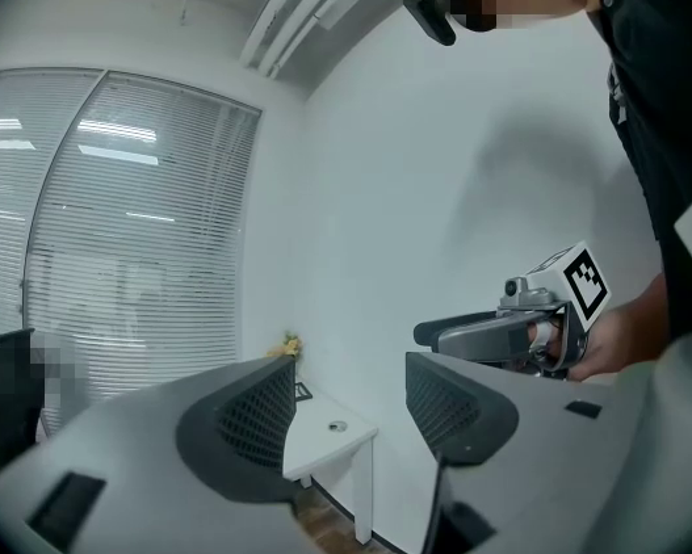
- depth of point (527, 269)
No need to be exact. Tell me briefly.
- The depth of point (527, 269) is 12 inches.
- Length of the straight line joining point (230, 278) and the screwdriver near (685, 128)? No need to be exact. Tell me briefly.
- There isn't a screwdriver in this view.
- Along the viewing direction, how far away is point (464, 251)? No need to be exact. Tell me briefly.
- The depth of point (464, 251) is 17 inches.
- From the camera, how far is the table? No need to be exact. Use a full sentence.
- The distance from the camera to the table comes out to 23 inches.
